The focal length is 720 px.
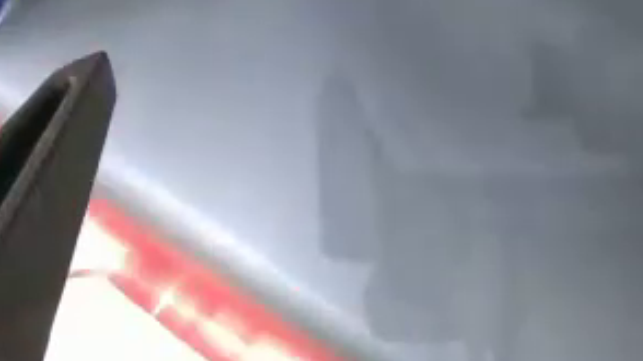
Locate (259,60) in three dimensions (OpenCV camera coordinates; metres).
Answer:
(-0.021, -0.040, 0.235)

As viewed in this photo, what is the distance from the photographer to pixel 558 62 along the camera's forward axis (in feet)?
0.768

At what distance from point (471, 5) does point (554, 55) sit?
3.2 cm

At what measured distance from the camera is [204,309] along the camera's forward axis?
0.764ft

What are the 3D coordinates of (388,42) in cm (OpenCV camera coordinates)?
(2.2, -4.6, 23.6)

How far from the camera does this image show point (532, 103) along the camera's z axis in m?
0.232

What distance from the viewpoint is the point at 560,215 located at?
0.748 ft

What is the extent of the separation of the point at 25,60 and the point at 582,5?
0.619 ft

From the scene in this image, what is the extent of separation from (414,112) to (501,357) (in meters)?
0.080

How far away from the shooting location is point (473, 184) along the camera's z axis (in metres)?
0.229

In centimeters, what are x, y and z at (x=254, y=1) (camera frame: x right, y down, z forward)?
(-2.3, -6.1, 23.8)

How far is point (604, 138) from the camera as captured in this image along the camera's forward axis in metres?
0.231

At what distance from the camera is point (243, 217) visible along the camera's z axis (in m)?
0.229

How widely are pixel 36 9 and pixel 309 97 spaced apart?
0.098m

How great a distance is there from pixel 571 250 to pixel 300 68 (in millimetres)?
104

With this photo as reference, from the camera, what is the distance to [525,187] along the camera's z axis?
0.752ft

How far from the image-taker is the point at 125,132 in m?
0.234
